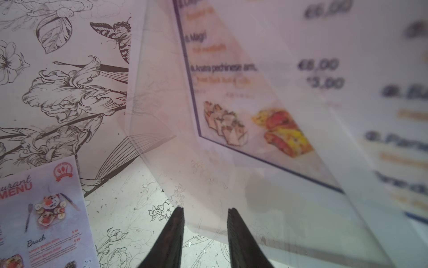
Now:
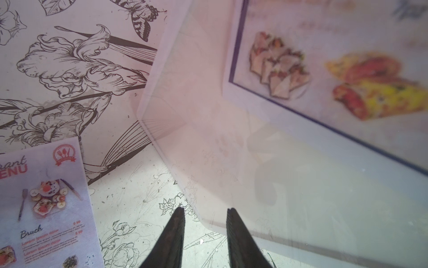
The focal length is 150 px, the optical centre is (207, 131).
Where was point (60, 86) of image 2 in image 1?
[59, 112]
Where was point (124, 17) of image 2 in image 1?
[112, 46]
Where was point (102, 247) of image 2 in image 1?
[98, 252]
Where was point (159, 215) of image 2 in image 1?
[148, 221]
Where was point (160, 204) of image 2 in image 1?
[150, 211]
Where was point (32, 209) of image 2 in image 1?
[36, 221]
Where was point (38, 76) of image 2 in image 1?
[40, 106]
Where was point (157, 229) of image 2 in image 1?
[147, 234]
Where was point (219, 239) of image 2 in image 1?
[207, 241]
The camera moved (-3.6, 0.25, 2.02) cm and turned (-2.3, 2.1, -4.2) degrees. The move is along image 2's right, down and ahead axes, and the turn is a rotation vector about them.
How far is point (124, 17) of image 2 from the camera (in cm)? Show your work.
Match in image 1: (112, 46)
Lens distortion: small, but non-square pixels can throw off triangulation
Estimated depth ≈ 22.4 cm
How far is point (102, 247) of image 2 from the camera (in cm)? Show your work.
Match in image 1: (98, 252)
Lens distortion: small, but non-square pixels can throw off triangulation
Estimated depth ≈ 16.7 cm
